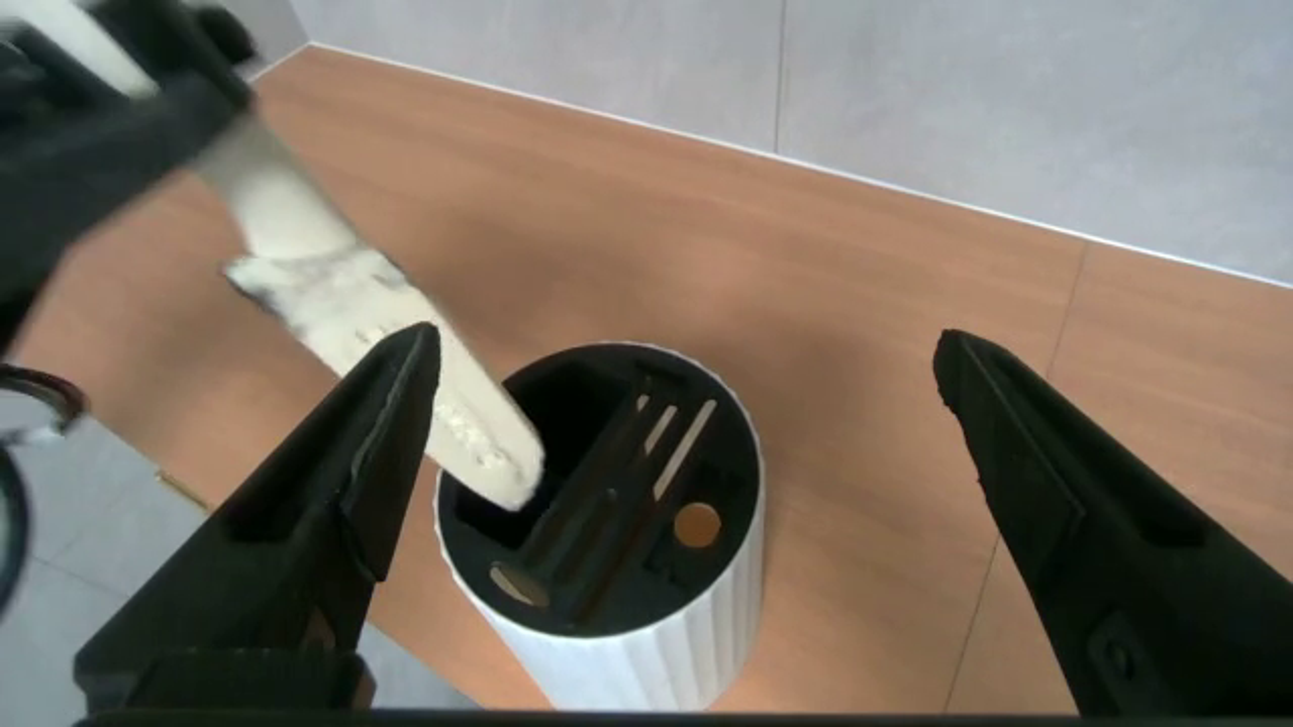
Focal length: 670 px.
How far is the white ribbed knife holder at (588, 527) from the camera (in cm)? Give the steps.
Actual span ≈ 13.7 cm
Endpoints: (437, 527), (762, 527)
Span in pixels = 762 - 437 = 325 px
Depth = focal length * actual span / span in pixels = 670 * 13.7 / 325 = 28.2 cm
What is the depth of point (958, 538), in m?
0.470
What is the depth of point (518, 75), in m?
0.871
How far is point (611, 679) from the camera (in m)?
0.281
